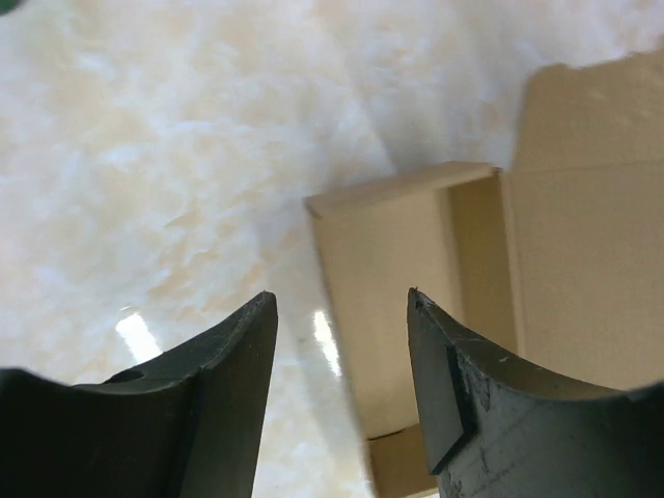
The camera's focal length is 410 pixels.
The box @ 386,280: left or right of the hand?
right
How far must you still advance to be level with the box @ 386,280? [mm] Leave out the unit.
82
